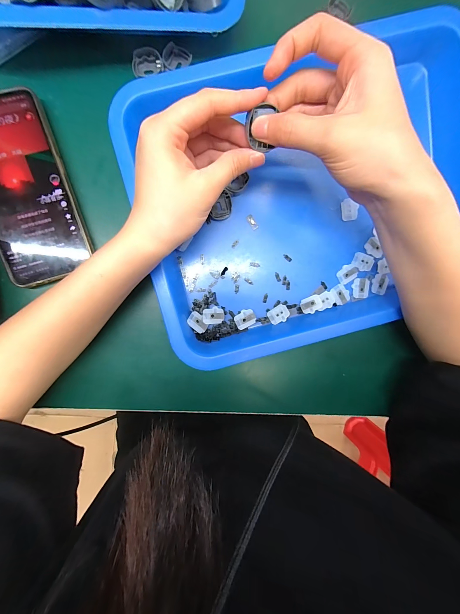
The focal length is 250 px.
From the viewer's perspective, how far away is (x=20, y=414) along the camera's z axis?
207 millimetres

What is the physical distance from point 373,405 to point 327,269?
0.535 feet

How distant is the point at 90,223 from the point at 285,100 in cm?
19.9

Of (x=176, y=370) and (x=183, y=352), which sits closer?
(x=183, y=352)

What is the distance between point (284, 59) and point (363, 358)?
0.903 feet

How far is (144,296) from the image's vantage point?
253 mm

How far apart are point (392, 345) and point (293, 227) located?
174 millimetres

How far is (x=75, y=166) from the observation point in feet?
0.788

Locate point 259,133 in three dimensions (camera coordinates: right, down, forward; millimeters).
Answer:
(21, -122, 175)

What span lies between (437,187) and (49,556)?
1.176 feet

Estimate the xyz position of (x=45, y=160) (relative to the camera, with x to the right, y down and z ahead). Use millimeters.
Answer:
(-166, -132, 225)

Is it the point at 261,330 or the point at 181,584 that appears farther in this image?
the point at 261,330

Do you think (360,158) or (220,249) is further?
(220,249)

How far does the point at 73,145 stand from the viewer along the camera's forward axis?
0.241 m

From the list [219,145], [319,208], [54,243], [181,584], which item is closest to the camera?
[181,584]

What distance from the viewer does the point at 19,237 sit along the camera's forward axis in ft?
0.750

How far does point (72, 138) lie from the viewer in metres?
0.241

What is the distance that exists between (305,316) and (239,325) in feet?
0.234

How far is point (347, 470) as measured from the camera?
21.4cm

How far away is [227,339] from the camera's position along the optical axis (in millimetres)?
260

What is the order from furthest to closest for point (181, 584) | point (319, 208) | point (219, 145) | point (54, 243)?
point (319, 208), point (54, 243), point (219, 145), point (181, 584)

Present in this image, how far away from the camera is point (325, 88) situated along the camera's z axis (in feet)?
0.571

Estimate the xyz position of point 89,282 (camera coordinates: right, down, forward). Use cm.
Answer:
(-10.1, -1.8, 18.0)
